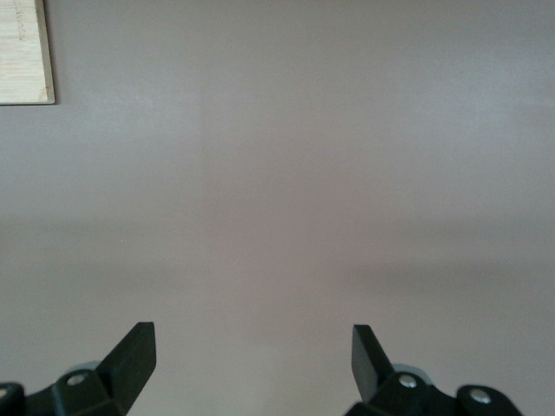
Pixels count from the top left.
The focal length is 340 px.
From this vantage point, how far off is the board located at column 22, row 52, in meters? Digits only.
0.499

How far would I have to move to get from the point at column 228, row 128 to the board located at column 22, row 52 in a straight line, in meters? Digits only.
0.328

Can you tell me which is farther away, the point at column 173, row 27 or the point at column 227, row 325?
point at column 227, row 325

How far back from the lens is the point at column 225, row 321, in meters? Digits only.
0.570

